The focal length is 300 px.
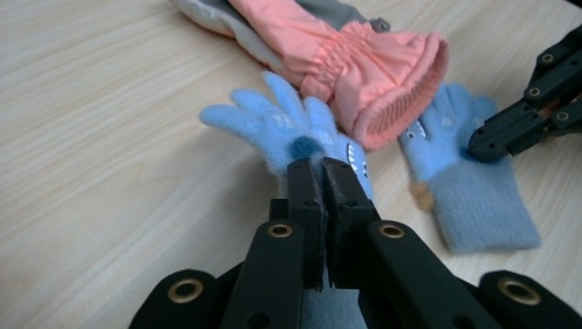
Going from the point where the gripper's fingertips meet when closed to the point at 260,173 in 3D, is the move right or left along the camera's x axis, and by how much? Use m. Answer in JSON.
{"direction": "left", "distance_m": 0.028}

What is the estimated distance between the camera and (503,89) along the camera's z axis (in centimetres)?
25.1

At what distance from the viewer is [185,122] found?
19.0 centimetres

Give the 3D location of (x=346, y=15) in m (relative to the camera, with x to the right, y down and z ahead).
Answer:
(0.040, -0.103, 0.205)

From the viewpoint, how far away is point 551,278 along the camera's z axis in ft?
0.567

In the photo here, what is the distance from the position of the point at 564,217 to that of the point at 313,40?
7.96 inches

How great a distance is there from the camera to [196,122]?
7.51 inches

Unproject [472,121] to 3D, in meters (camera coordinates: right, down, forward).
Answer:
(0.131, -0.031, 0.211)

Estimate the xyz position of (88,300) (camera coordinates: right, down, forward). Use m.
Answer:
(-0.092, 0.063, 0.135)

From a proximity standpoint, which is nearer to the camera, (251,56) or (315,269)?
(315,269)

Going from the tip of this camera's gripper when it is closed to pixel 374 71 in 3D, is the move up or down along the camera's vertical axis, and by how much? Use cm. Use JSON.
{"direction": "up", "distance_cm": 5.9}

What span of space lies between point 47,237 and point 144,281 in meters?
0.054

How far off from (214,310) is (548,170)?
258 mm

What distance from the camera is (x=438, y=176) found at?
7.30 inches

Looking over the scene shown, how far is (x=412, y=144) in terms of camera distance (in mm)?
197

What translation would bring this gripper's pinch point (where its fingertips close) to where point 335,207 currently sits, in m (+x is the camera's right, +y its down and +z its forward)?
(0.002, 0.005, -0.031)

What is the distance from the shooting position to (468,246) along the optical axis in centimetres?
16.6

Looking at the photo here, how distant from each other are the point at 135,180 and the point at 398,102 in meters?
0.165

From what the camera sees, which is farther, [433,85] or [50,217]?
[433,85]

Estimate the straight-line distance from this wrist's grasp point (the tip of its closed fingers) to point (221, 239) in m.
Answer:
0.073

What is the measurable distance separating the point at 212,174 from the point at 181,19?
14.4 cm

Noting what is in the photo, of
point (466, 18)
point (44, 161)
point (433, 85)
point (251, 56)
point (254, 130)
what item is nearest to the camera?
point (254, 130)

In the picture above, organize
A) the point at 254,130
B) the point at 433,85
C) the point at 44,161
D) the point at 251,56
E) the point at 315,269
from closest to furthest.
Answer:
the point at 315,269 < the point at 254,130 < the point at 44,161 < the point at 433,85 < the point at 251,56

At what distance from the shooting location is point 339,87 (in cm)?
17.3

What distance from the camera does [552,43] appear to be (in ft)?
0.979

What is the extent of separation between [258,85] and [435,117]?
5.02 inches
